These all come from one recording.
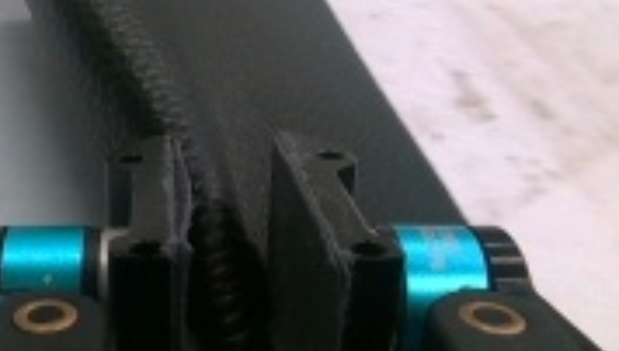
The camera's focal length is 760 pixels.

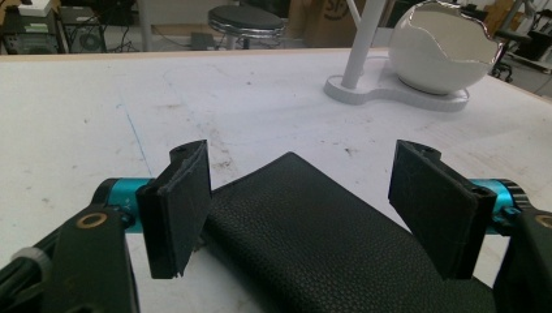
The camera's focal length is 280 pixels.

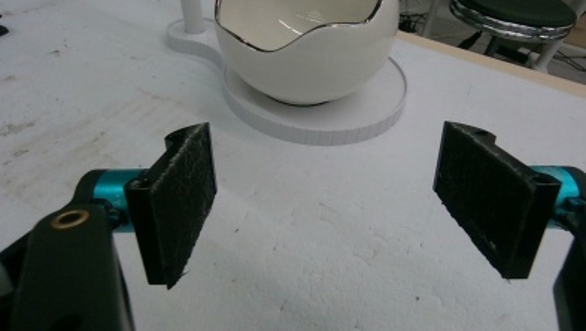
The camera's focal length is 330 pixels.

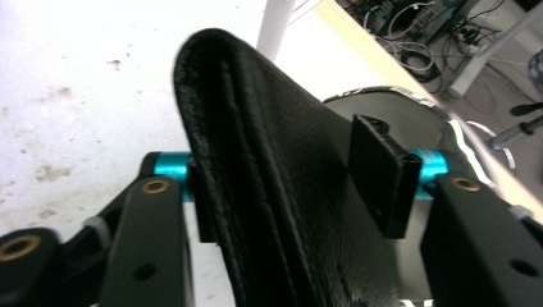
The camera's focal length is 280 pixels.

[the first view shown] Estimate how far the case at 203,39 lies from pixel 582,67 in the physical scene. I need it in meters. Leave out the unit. 0.190
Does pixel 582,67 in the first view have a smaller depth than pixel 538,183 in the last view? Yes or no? yes
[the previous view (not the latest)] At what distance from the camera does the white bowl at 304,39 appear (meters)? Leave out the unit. 0.188
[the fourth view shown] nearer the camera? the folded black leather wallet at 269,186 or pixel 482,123 folded black leather wallet at 269,186
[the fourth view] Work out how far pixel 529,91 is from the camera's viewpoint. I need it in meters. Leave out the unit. 1.555
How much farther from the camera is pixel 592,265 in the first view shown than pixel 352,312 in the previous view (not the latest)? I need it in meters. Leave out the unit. 0.060
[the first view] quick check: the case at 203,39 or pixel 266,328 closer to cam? pixel 266,328
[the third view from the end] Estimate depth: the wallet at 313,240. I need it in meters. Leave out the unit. 0.158
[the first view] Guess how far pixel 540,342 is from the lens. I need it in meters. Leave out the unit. 0.074
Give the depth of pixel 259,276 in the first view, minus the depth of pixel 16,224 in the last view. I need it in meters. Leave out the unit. -0.084
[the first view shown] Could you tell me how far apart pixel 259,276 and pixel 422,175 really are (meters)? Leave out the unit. 0.078
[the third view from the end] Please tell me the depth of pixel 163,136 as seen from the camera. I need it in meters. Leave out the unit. 0.241
